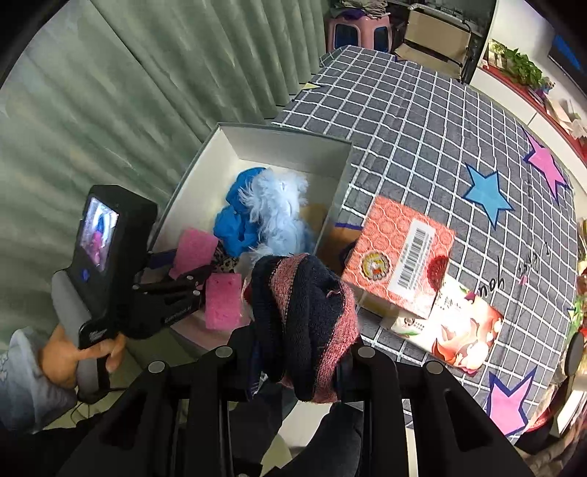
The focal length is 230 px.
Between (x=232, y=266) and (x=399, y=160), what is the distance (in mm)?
319

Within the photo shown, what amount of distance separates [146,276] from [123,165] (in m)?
0.599

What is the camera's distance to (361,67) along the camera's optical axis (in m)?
0.410

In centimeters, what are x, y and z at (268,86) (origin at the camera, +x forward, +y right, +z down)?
(93.3, -13.9, -84.5)

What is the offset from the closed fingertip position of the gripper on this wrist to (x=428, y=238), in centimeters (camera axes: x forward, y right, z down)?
(2.9, 10.4, -4.6)

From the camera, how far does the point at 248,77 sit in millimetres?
778

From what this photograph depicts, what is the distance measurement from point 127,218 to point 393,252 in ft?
0.614

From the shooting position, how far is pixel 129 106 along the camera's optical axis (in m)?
0.446

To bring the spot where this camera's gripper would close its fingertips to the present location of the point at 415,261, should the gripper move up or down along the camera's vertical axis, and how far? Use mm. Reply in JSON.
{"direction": "up", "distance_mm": 28}

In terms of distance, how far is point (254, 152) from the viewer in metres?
0.345

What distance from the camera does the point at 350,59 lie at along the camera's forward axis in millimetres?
421

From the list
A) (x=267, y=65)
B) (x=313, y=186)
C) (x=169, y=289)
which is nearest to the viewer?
(x=169, y=289)

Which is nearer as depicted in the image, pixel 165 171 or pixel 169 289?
pixel 169 289

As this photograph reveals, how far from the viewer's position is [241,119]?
0.947 metres

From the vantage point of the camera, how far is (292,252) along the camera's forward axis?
25.3 cm

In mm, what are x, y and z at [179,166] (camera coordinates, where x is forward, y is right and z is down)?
(796, -478, -344)

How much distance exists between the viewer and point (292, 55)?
2.829ft

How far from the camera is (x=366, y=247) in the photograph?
0.542ft

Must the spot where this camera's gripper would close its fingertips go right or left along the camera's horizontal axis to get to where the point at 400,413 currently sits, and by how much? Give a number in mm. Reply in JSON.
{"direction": "right", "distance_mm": 29}

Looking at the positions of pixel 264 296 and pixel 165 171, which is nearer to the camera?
pixel 264 296

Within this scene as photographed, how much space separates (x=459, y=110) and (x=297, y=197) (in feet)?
1.540

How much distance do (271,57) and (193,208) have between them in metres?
0.963

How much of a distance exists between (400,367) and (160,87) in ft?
2.760

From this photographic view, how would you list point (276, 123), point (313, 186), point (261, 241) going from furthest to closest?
point (276, 123) > point (313, 186) > point (261, 241)

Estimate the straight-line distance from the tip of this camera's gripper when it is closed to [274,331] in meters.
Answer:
0.048

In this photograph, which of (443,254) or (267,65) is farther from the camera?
(267,65)

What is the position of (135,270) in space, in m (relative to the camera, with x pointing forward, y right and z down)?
(0.132, -0.114, 0.014)
